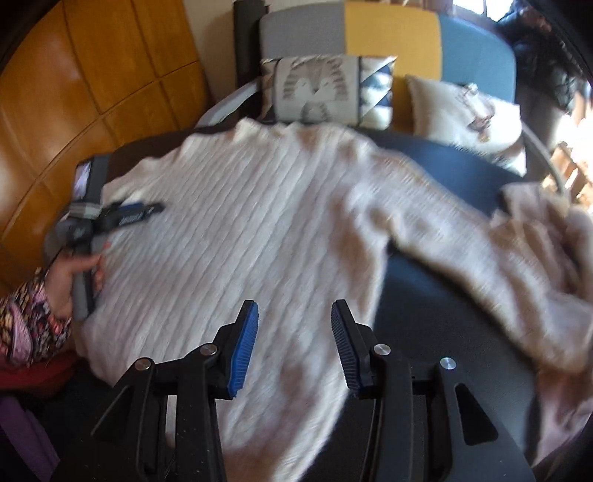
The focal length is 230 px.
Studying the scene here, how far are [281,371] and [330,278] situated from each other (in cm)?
9.0

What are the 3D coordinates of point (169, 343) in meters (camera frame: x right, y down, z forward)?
(-0.116, 0.093, 0.176)

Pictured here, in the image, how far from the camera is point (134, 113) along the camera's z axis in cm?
75.4

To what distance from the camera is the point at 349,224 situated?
0.730 ft

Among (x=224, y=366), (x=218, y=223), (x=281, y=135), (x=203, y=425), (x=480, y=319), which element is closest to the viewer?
(x=203, y=425)

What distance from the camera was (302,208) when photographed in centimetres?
24.1

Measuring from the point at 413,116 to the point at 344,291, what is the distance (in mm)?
800

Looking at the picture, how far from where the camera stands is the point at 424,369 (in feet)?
0.21

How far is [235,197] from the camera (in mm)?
264

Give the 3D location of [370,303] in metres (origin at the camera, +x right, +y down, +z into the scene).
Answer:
(0.066, 0.050, 0.180)

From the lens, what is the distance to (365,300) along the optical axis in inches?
7.14

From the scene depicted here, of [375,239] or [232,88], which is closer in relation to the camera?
[375,239]

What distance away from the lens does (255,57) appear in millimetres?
769

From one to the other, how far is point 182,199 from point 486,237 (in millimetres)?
398

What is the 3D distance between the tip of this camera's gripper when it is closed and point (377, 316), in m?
0.09

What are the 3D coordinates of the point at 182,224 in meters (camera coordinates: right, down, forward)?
(-0.136, -0.026, 0.256)

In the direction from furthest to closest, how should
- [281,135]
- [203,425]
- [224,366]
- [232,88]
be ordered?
[232,88]
[281,135]
[224,366]
[203,425]

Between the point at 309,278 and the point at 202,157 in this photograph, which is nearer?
the point at 309,278

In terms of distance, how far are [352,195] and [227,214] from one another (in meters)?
0.14

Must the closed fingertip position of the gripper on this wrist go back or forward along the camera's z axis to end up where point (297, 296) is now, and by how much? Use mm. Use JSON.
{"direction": "forward", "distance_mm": 62}

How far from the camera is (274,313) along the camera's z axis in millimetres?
186

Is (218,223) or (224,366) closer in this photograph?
(224,366)

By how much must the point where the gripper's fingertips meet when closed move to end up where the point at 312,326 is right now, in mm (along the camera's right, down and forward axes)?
(15, 30, 47)

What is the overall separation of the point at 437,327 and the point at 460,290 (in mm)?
49

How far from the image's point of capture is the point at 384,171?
26.4 centimetres

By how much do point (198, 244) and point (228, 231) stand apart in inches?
1.46

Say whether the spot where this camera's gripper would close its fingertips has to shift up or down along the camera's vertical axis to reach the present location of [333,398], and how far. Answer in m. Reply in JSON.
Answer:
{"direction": "down", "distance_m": 0.079}
